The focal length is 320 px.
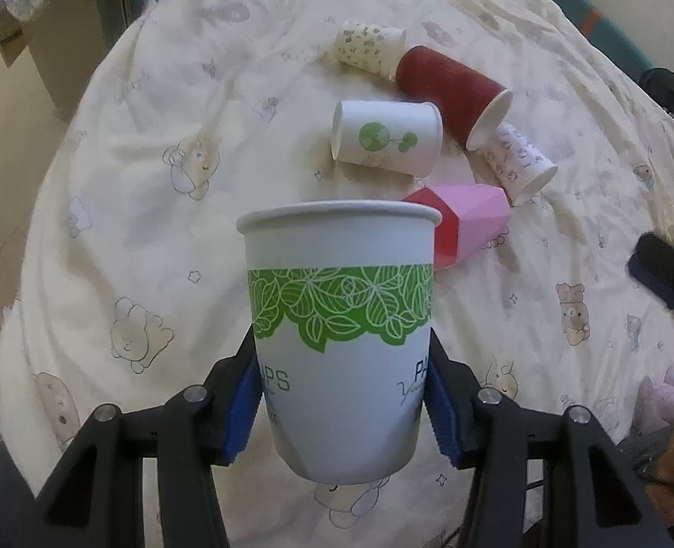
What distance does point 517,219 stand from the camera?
306mm

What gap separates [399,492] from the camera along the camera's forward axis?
184 millimetres

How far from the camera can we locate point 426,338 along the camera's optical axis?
9.6 centimetres

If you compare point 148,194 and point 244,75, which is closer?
point 148,194

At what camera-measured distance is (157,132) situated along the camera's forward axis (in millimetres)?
217

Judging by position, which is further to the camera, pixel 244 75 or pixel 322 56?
pixel 322 56

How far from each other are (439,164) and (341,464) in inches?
11.51

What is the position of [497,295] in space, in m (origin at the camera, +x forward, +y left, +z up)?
(0.267, -0.145, -0.021)

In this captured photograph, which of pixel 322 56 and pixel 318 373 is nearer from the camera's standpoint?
pixel 318 373

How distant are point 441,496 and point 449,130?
342 mm

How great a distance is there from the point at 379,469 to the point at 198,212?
8.31 inches

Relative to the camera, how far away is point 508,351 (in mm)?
246

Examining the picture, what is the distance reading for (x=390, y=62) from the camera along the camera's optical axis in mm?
295

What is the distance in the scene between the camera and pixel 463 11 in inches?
19.11

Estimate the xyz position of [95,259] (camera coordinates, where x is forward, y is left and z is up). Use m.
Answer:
(0.161, 0.152, 0.006)

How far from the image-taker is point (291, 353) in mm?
86

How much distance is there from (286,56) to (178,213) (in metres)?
0.224
